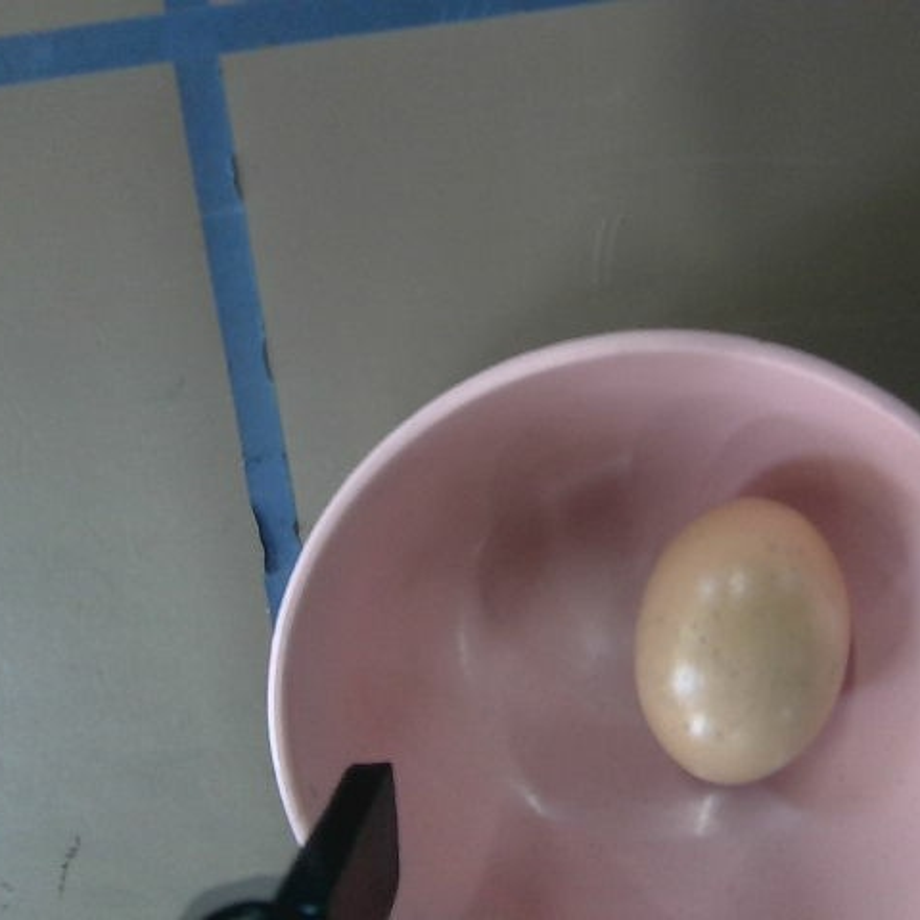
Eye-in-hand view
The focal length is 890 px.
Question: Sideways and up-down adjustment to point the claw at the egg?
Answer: 1.6 centimeters to the right and 2.2 centimeters up

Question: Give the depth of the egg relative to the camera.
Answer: 17.0 centimeters

